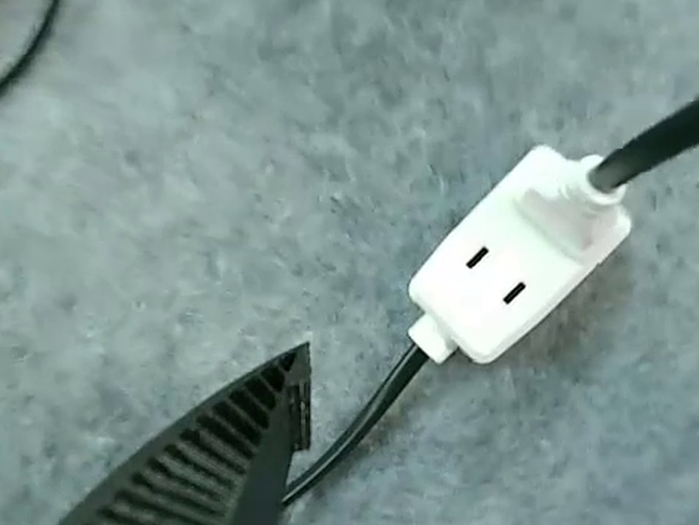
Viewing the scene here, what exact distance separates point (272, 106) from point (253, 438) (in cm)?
11.2

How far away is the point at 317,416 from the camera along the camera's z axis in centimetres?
17.9

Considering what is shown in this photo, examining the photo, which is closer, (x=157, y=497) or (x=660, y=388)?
(x=157, y=497)

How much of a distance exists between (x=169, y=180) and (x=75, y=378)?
64 millimetres

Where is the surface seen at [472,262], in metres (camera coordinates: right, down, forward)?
(0.029, 0.000, 0.158)

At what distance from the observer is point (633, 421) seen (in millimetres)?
163

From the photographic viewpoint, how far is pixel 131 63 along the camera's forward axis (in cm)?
20.1

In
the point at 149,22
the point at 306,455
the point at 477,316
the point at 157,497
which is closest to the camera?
the point at 157,497

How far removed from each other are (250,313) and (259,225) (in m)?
0.025

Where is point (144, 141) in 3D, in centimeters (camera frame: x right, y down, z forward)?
(-6.1, -3.6, 19.8)

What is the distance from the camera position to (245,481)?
9.6 centimetres

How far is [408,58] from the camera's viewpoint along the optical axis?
0.185m

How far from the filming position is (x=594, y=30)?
0.176 meters

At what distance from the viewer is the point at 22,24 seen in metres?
0.211

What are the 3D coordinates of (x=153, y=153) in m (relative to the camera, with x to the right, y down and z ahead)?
(-0.058, -0.032, 0.197)

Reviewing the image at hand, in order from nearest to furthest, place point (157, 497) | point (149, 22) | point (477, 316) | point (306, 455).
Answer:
point (157, 497) → point (477, 316) → point (306, 455) → point (149, 22)

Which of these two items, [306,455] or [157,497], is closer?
[157,497]

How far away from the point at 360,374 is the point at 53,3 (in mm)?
151

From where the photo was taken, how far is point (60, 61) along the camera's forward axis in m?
0.206

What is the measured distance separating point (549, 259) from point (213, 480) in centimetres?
9.5

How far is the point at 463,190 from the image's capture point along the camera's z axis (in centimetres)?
17.8

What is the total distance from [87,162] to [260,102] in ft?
0.186
